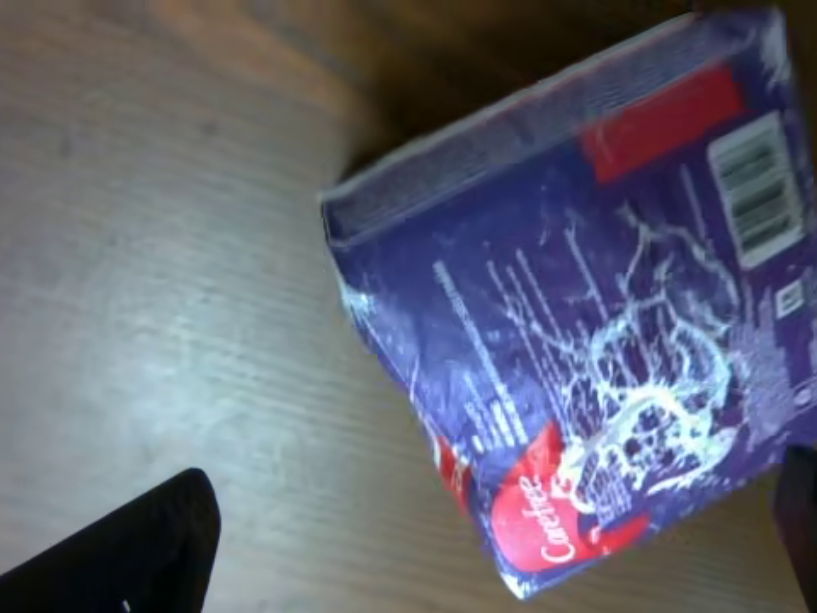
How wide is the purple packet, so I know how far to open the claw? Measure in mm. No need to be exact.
I'd estimate 111 mm.
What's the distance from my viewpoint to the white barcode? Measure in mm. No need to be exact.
Roughly 130 mm.
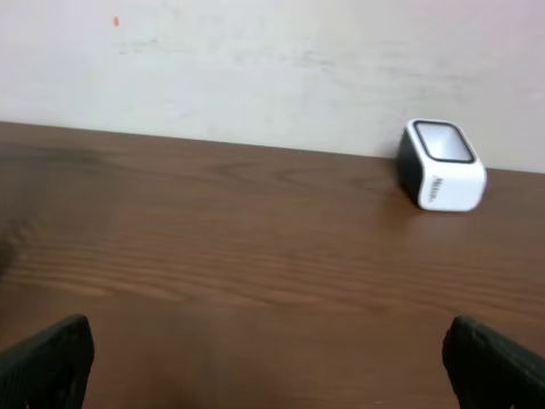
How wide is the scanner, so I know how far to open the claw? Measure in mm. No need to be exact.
I'd estimate 124 mm.
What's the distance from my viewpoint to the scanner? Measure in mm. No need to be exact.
Roughly 464 mm.
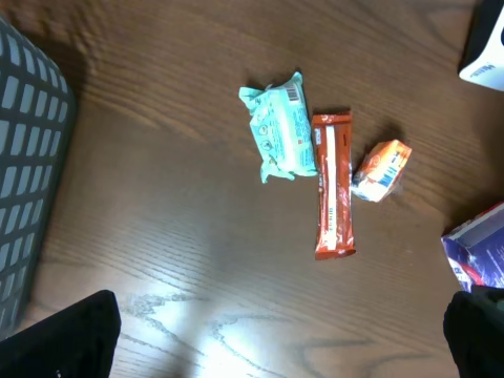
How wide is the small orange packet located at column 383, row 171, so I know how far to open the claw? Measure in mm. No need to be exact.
I'd estimate 47 mm.
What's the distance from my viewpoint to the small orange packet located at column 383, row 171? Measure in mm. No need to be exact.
Roughly 390 mm.
